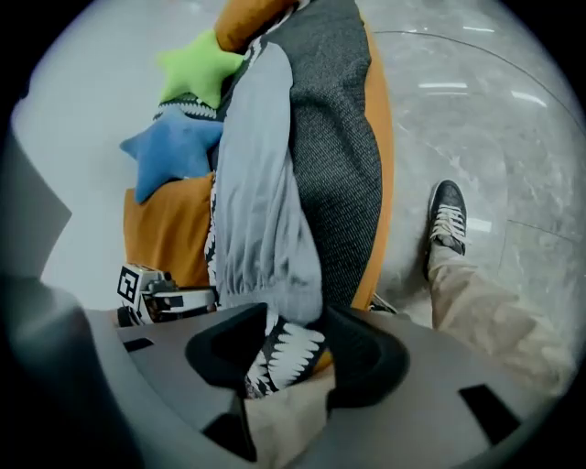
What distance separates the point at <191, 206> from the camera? 32.2cm.
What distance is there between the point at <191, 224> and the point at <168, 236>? 8.0cm.
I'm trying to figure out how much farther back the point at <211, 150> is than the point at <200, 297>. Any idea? 20.6cm.
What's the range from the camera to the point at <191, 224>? 32.4cm.
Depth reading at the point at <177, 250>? 31.7cm.
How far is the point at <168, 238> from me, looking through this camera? 30.3cm.
